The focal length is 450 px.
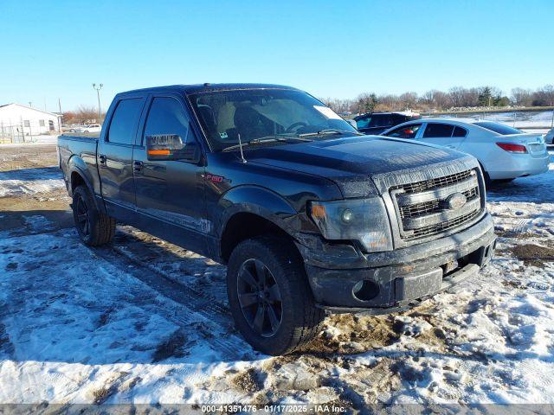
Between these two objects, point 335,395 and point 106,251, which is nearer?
point 335,395

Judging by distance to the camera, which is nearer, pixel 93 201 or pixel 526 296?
pixel 526 296

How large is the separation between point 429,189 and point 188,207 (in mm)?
2008

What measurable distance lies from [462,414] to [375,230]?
1158 mm

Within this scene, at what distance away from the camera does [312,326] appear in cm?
306

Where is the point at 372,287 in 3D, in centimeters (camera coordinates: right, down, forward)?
(60, 50, 282)

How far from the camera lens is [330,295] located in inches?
111

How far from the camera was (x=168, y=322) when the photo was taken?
3795 millimetres

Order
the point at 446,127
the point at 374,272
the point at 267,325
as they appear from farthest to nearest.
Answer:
1. the point at 446,127
2. the point at 267,325
3. the point at 374,272

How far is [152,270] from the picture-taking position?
5.12 metres

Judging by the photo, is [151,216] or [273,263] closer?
[273,263]

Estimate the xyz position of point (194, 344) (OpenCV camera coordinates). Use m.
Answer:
(-0.63, 1.05, 3.42)

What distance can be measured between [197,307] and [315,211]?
5.99ft

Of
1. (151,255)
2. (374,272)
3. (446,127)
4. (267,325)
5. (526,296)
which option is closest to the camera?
(374,272)

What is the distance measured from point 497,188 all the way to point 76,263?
830 cm

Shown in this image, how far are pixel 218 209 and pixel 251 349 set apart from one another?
1094mm

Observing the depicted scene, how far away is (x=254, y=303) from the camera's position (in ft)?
11.0

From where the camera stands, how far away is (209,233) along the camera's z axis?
3.70 m

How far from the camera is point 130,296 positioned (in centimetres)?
439

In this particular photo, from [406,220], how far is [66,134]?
5.51 m

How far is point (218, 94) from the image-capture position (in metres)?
4.17

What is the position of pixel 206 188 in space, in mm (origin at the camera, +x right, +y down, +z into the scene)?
(-572, -151, 3639)

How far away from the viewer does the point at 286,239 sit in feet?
10.4
